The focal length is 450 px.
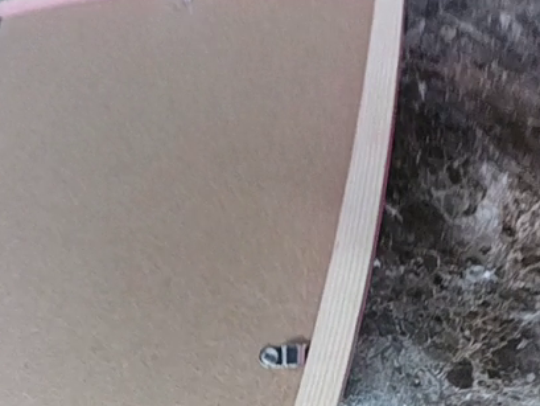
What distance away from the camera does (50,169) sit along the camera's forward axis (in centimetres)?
22.4

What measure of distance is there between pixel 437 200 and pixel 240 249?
111 millimetres

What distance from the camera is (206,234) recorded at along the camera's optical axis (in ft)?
0.621

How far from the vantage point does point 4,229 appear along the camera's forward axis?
218mm

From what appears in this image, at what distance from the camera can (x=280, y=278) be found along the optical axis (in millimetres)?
174

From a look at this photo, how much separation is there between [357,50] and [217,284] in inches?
4.92

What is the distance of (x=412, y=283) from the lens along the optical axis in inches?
9.07

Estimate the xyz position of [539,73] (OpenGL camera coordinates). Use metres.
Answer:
(0.146, 0.070, -0.209)

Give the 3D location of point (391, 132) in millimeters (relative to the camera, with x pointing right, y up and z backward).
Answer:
(49, 28, -177)

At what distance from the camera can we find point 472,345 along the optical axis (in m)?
0.220

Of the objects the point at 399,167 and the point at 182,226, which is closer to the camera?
the point at 182,226

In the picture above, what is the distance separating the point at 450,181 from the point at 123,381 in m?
0.185

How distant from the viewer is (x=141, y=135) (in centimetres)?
21.7

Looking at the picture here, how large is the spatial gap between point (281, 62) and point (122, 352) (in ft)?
0.499

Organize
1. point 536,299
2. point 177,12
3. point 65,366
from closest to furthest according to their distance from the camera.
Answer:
point 65,366 → point 536,299 → point 177,12

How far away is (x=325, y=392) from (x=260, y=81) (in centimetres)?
14.1

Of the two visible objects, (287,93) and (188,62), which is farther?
(188,62)

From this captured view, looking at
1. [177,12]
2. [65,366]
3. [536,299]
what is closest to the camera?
[65,366]

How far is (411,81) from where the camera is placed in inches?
9.11

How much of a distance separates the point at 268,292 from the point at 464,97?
0.147 m

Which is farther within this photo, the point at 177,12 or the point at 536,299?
the point at 177,12

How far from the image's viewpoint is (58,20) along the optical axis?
0.273 m

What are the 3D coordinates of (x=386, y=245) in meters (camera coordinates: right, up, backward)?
(0.062, -0.022, -0.235)
